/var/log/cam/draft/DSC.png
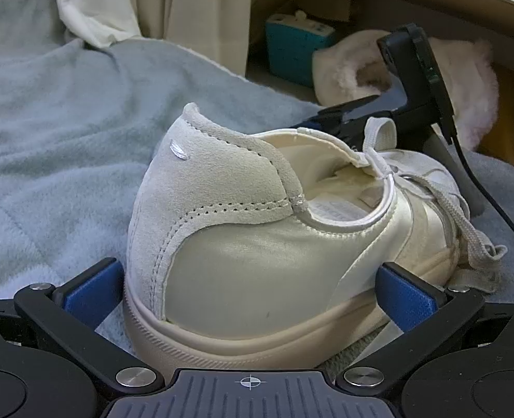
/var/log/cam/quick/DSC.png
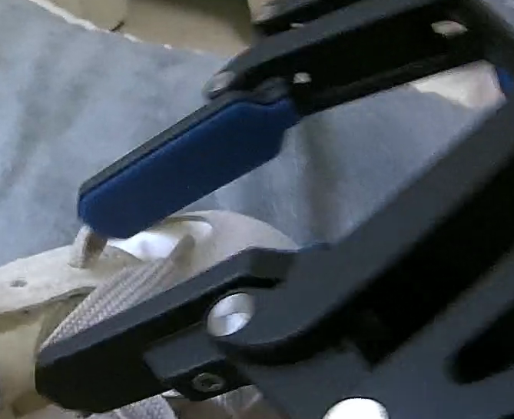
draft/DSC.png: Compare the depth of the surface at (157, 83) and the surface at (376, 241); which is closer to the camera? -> the surface at (376, 241)
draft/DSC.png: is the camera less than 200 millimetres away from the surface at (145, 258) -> yes
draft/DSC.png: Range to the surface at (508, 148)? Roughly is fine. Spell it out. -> six hundred thirty-three millimetres
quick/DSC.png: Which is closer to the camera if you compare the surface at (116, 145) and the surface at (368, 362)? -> the surface at (368, 362)
